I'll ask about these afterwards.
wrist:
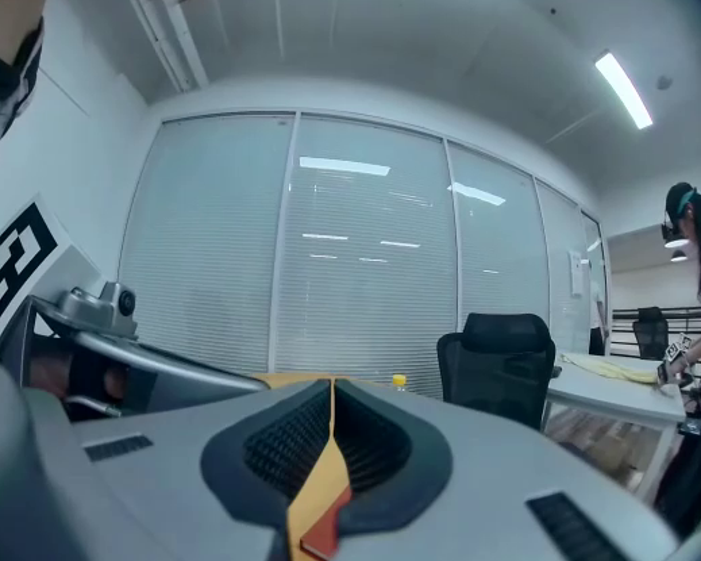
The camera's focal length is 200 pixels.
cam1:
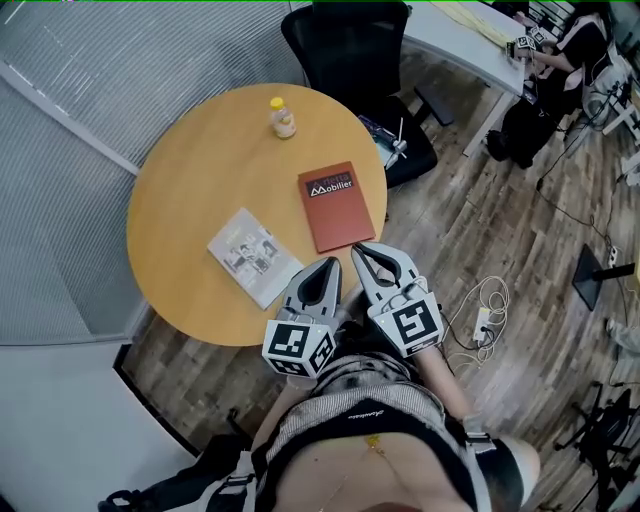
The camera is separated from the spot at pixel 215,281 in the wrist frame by 97 centimetres.
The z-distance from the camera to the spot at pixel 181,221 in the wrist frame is 94 centimetres.
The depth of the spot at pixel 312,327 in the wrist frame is 106 centimetres.
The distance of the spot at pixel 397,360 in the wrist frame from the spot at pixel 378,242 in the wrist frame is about 69 centimetres.
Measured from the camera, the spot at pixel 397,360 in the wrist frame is 112 centimetres away.
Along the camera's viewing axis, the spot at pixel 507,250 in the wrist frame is 137 centimetres out.
